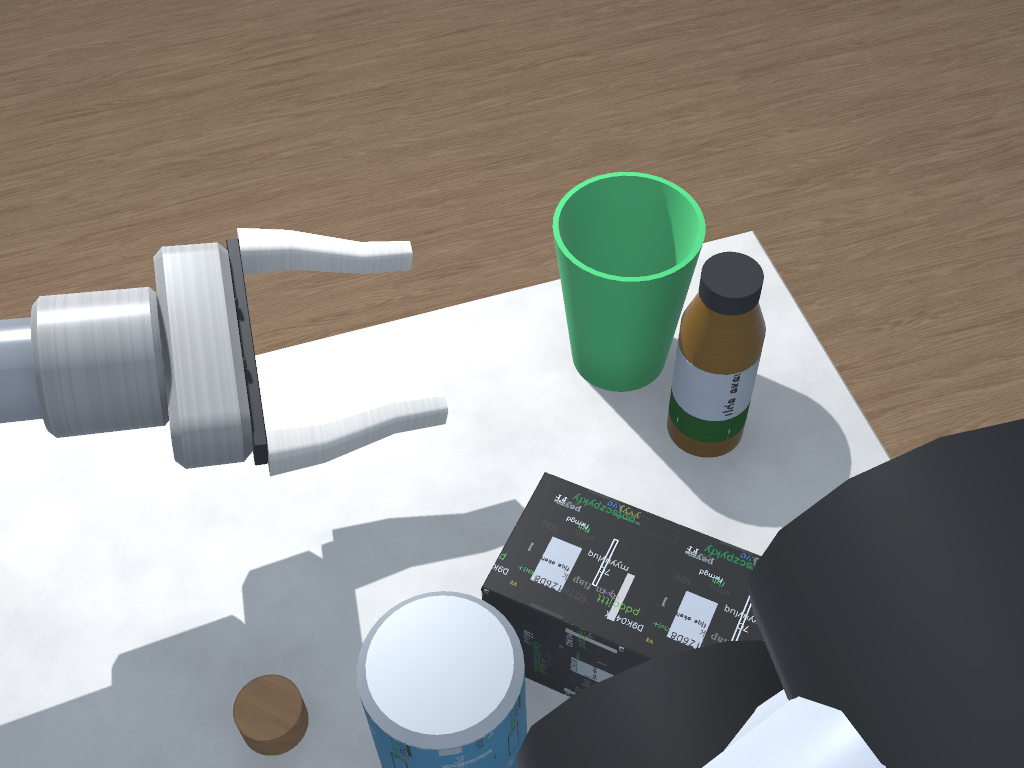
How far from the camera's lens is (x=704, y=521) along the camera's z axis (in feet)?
2.123

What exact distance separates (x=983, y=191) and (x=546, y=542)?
1602 mm

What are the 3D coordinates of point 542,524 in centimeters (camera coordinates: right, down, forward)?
(1.4, 6.5, 55.8)

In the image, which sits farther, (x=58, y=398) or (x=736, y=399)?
(x=736, y=399)

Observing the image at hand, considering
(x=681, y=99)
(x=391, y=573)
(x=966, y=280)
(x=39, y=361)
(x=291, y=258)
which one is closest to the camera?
(x=39, y=361)

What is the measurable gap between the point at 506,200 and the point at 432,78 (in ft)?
1.091

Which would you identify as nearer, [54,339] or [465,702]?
[465,702]

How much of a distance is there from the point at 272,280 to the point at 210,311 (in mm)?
1318

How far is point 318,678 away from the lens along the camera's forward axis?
23.57 inches

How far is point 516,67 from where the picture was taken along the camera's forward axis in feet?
7.007

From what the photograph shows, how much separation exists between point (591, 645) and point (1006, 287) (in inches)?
58.02

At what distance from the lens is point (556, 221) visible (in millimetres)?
633

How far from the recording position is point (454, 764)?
46.9cm

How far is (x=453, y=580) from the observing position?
62.9 centimetres

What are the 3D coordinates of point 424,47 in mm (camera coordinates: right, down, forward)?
(-157, -606, 2175)

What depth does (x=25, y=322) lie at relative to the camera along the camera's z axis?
1.747ft

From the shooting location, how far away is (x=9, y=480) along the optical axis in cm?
67.3
